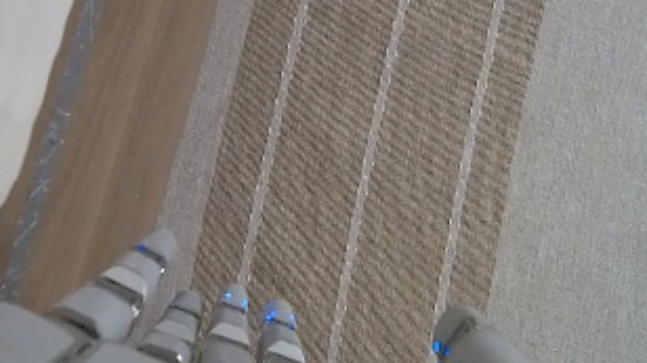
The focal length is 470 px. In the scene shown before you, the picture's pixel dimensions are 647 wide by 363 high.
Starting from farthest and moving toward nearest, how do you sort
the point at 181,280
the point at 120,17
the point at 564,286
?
the point at 564,286, the point at 181,280, the point at 120,17

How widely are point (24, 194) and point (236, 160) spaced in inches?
11.93

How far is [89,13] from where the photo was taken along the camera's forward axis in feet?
0.776

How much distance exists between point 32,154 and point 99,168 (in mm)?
87

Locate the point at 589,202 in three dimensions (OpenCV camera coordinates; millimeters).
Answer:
(301, 27, 560)

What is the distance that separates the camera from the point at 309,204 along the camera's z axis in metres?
0.506

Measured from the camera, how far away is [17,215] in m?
0.201

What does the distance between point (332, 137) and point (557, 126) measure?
26.2cm

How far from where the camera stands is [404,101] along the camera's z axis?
54.8cm

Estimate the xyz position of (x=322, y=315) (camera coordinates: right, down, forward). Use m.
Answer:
(-0.002, 0.133, 0.481)

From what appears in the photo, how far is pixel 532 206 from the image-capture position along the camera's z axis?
547mm

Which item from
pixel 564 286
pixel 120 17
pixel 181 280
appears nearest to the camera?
pixel 120 17

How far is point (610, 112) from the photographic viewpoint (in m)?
0.588

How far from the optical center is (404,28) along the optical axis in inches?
22.33

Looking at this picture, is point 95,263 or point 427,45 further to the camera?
point 427,45

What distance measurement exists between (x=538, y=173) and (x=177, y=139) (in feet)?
1.317

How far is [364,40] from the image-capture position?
556 mm

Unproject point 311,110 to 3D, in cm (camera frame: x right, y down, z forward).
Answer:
(-1.5, -6.8, 52.9)

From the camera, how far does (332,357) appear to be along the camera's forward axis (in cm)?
47.3

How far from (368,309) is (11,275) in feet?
1.171

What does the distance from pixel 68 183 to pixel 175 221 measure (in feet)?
0.770

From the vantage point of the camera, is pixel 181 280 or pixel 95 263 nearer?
pixel 95 263

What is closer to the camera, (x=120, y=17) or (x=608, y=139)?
(x=120, y=17)
